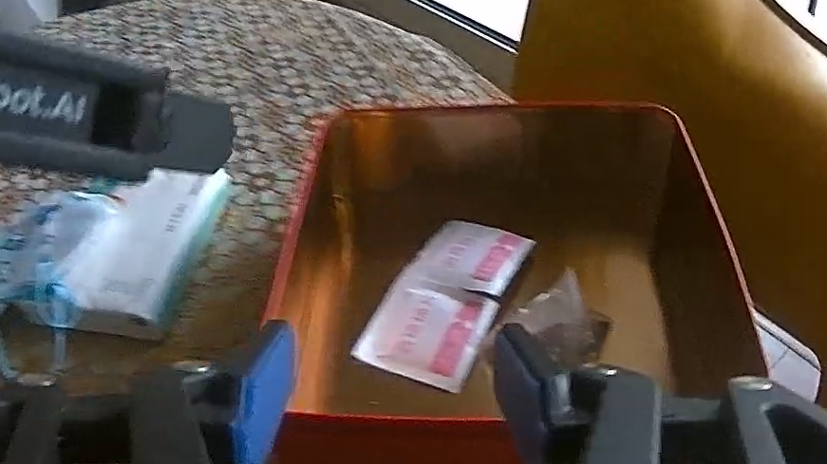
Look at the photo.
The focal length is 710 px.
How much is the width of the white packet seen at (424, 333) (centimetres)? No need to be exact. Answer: 5 cm.
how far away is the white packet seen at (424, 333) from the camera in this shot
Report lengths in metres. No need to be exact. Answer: 0.30 m.
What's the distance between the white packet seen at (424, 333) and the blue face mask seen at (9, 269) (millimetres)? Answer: 225 mm.
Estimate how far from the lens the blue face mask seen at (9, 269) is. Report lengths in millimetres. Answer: 337 mm.
